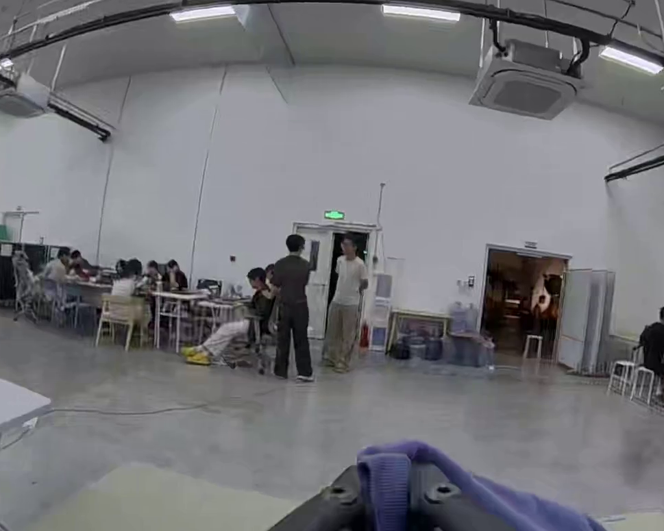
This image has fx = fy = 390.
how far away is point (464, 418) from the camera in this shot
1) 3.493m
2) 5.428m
1

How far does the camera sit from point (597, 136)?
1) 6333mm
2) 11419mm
1

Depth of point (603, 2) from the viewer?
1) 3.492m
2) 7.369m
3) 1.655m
1

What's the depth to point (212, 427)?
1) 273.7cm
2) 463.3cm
1

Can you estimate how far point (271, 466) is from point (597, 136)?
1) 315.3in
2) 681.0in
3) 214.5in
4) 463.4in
1

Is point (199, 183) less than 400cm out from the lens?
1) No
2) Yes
1

